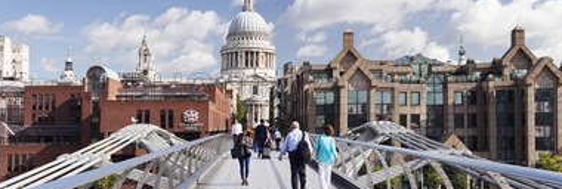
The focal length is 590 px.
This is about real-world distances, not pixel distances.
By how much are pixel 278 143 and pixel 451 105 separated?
2721cm

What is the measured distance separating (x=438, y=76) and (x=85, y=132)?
35.1 m

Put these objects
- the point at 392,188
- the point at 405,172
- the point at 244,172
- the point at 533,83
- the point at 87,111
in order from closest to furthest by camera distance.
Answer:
the point at 405,172 < the point at 392,188 < the point at 244,172 < the point at 533,83 < the point at 87,111

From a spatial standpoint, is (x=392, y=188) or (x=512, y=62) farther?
(x=512, y=62)

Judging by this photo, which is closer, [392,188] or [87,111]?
[392,188]

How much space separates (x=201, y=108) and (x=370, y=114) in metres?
15.7

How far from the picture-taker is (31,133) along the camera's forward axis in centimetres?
6455

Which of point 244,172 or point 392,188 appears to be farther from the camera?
point 244,172

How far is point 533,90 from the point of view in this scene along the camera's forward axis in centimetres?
5048

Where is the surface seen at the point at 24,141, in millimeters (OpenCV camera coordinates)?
(-28038, 5091, 64029)

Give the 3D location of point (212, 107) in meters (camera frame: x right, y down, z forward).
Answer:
(-6.79, 1.24, 58.13)

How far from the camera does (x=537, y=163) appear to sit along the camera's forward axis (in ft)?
167

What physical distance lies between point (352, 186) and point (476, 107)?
4527 cm

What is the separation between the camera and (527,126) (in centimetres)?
5063

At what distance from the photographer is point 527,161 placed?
50604 mm

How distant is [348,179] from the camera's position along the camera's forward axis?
454 inches

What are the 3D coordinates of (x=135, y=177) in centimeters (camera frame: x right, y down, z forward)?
(-194, 112, 784)

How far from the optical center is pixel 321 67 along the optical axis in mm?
55824

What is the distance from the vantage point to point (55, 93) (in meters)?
65.3

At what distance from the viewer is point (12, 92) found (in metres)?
67.7

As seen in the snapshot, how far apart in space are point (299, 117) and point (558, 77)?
82.6ft

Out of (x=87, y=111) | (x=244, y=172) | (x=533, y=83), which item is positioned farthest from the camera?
(x=87, y=111)

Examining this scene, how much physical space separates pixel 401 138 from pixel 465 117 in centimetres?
3062
